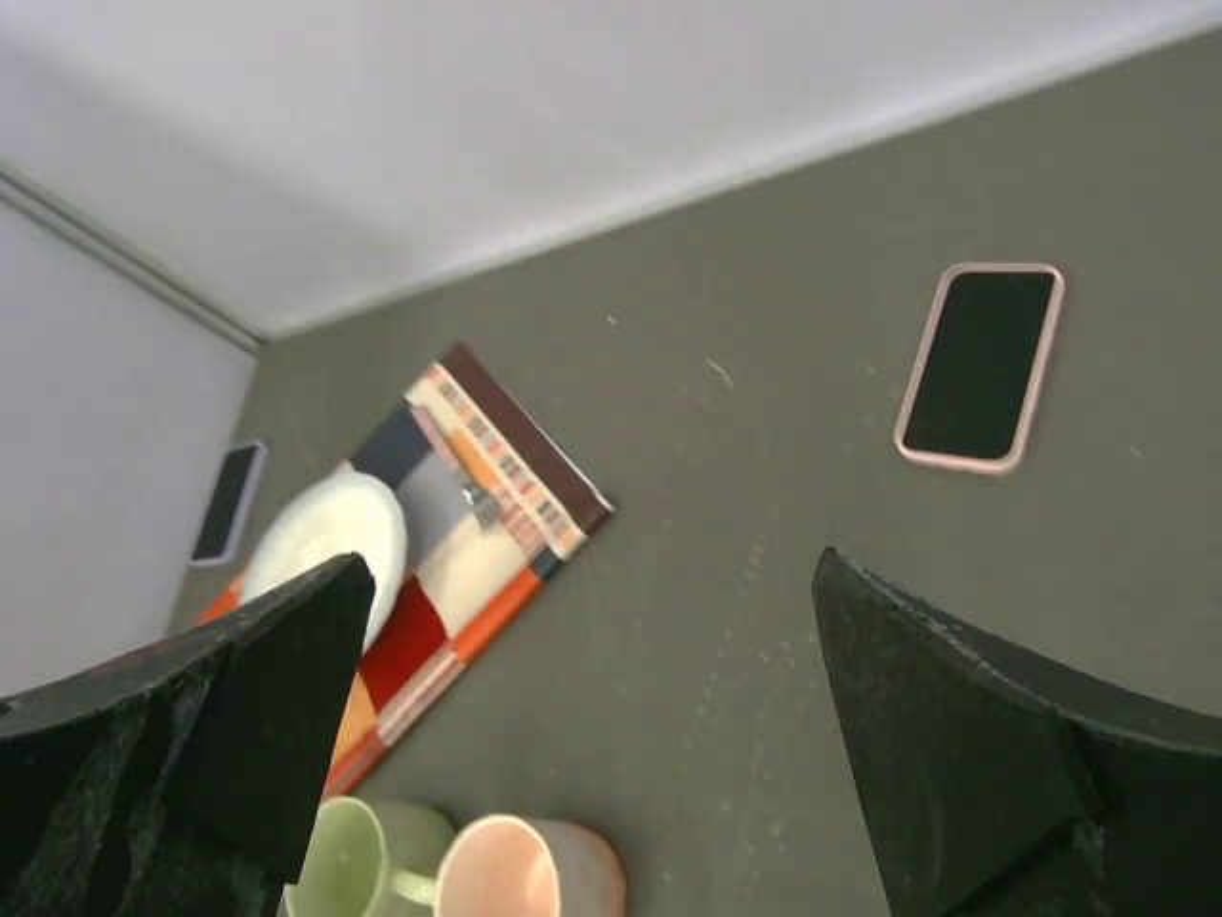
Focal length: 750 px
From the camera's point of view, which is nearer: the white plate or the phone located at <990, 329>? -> the phone
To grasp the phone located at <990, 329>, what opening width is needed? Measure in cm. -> about 8 cm
